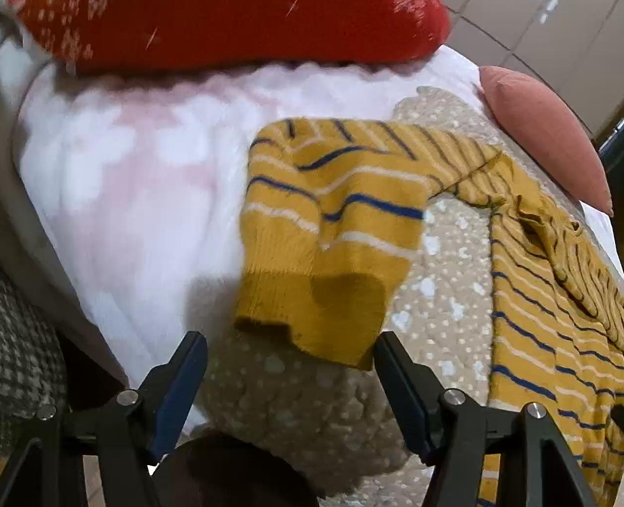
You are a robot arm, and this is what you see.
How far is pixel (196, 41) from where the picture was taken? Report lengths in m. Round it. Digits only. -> 0.19
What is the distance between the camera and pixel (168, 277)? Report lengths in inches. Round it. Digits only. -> 5
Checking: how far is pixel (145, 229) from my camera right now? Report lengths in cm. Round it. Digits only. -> 14
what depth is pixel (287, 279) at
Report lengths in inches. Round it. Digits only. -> 5
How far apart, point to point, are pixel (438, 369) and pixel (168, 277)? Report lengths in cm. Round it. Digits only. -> 15
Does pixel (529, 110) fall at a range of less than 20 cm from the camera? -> Nope.
